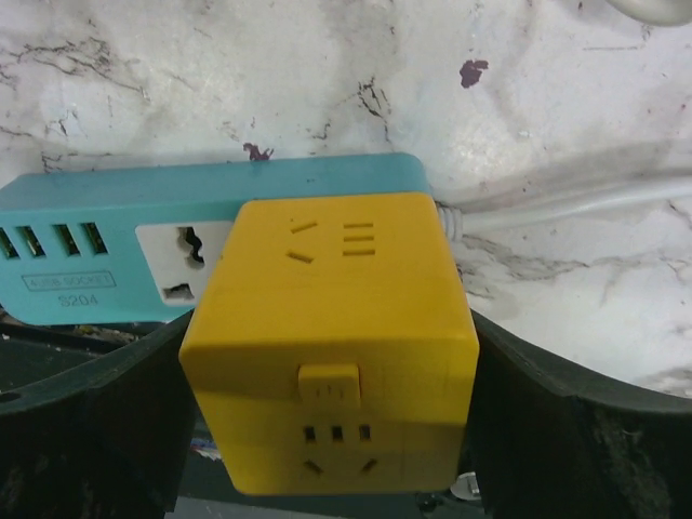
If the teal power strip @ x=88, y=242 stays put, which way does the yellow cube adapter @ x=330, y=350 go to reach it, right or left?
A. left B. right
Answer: A.
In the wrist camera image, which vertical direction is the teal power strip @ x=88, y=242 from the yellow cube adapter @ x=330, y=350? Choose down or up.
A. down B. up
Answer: B.
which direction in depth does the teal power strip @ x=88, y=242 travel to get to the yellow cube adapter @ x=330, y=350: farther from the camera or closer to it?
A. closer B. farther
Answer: A.
